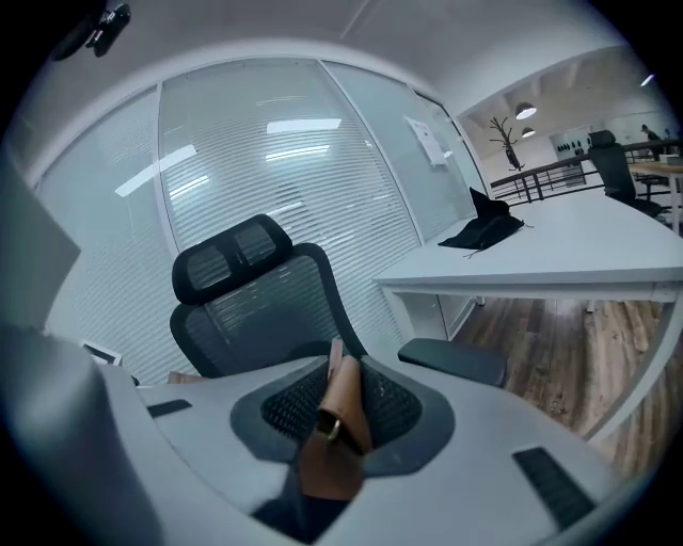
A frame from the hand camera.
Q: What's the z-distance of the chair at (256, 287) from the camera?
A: 17.6 in
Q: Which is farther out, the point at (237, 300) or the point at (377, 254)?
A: the point at (377, 254)
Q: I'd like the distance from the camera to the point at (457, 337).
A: 41.4 in
